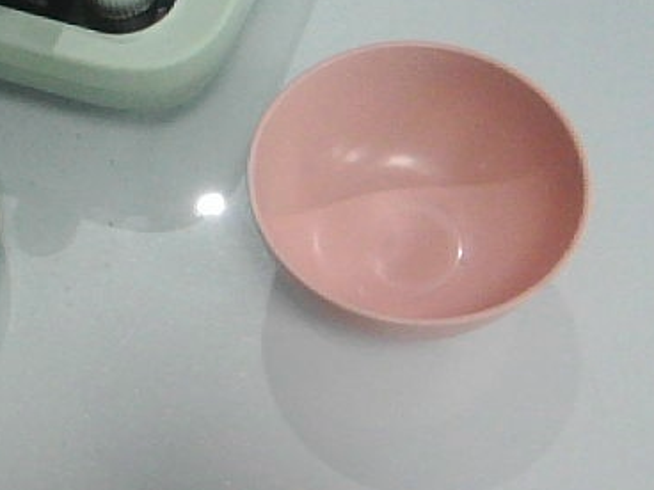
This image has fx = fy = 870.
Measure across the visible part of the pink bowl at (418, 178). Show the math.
Physical size ~ 13.3 cm
Opposite edges: (251, 148), (583, 219)
Apparent size = sqrt((583 - 251)**2 + (219 - 148)**2) = 340 px
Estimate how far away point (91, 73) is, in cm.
37.9
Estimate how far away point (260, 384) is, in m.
0.380
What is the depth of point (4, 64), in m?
0.397
